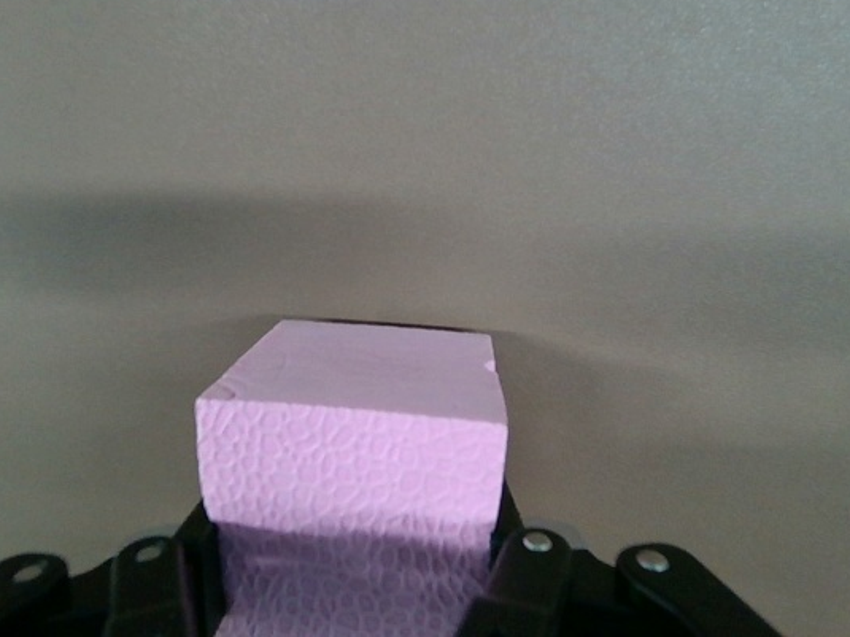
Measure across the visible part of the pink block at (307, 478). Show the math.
Real size ≈ 5.9 cm
Opposite edges: (200, 478), (501, 478)
Apparent size = 501 - 200 = 301 px
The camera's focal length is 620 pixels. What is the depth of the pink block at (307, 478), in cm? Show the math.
Depth = focal length × real size / apparent size = 620 × 5.9 / 301 = 12.2 cm
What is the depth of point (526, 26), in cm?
16.2
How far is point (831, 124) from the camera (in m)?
0.159
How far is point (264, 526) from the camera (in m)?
0.121
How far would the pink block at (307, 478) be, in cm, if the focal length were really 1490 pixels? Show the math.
Depth = focal length × real size / apparent size = 1490 × 5.9 / 301 = 29.2 cm
